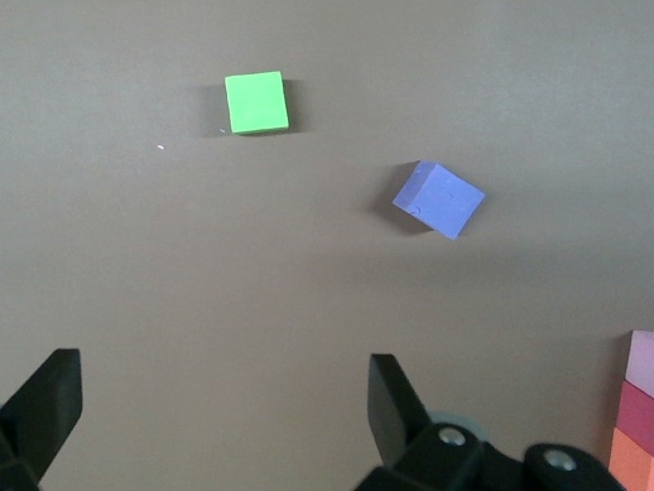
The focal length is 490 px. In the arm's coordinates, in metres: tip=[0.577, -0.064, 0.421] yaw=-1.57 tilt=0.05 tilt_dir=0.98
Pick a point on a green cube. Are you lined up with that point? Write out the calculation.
Green cube: at (256, 102)
Spot straight below the gripper: (263, 224)
Error right in the picture ≈ -0.002 m
Error up in the picture ≈ 0.136 m
Picture right, in the arm's axes = (cos(yaw), sin(yaw)) = (cos(-1.57), sin(-1.57)) = (0.001, -1.000)
Picture up, in the arm's axes = (-sin(yaw), cos(yaw)) = (1.000, 0.001)
Move = error right × picture right + error up × picture up = -0.002 × (0.001, -1.000) + 0.136 × (1.000, 0.001) = (0.136, 0.002) m
New position = tip + move = (0.577, -0.064) + (0.136, 0.002) = (0.713, -0.062) m
Length of the move = √(0.136² + 0.002²) = 0.136 m
Lined up (within 0.02 m)? 0.136 ≥ 0.02, so no
